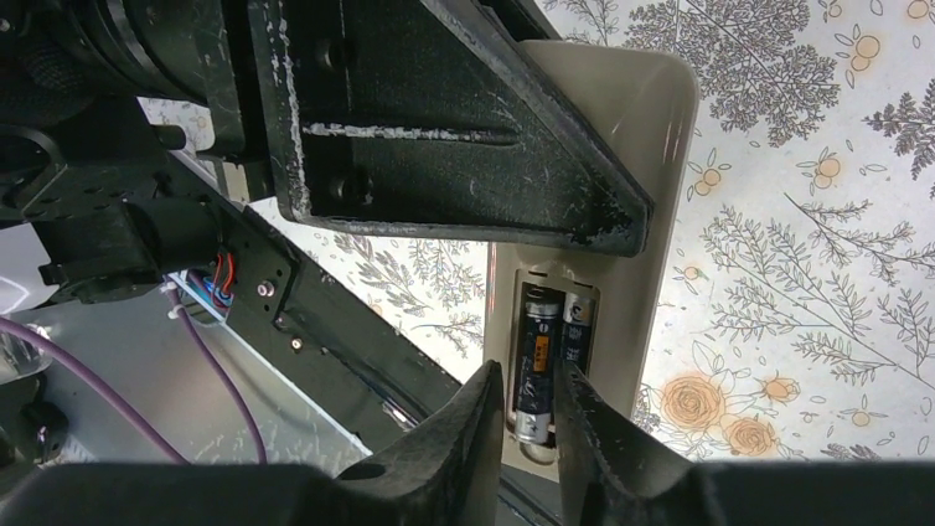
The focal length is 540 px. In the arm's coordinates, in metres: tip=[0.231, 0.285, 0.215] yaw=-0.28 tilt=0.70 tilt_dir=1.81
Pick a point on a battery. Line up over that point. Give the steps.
Battery: pixel (535, 396)
Where the gripper would land: (532, 365)
Offset right in the picture ≈ 0.000 m
Offset up in the picture ≈ -0.010 m
Picture right, in the arm's axes = (cos(yaw), sin(yaw)) = (cos(-0.28), sin(-0.28)) = (0.961, -0.276)
Picture up, in the arm's axes = (-sin(yaw), cos(yaw)) = (0.276, 0.961)
Move = offset right * picture right + offset up * picture up = 0.000 * (0.961, -0.276) + (-0.010) * (0.276, 0.961) = (-0.003, -0.010) m
Target = tip + move = (0.231, 0.285) + (-0.003, -0.010) = (0.228, 0.275) m
Length of the move = sqrt((-0.003)^2 + (-0.010)^2) = 0.010 m
Lined up to begin with (within 0.02 m)? 0.010 < 0.02, so yes
